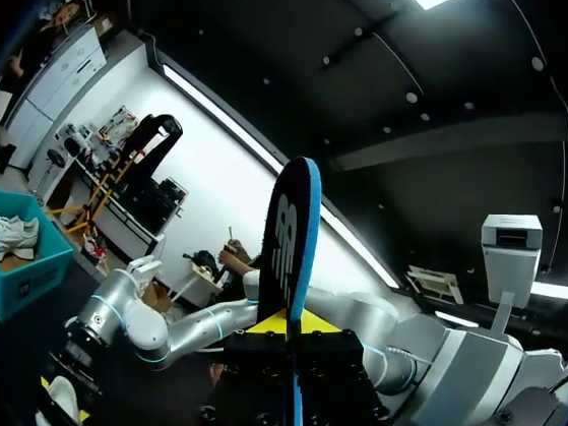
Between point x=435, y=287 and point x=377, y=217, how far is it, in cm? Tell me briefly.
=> Around 169cm, point to point.
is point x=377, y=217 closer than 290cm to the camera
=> no
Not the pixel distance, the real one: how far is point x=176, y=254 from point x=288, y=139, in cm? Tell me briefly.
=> About 231cm apart.
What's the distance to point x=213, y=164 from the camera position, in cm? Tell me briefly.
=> About 298cm.
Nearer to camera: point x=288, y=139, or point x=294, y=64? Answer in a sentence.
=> Point x=294, y=64 is nearer.
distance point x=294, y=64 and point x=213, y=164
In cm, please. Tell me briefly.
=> Just about 179cm.
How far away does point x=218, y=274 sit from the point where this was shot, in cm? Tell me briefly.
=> About 269cm.
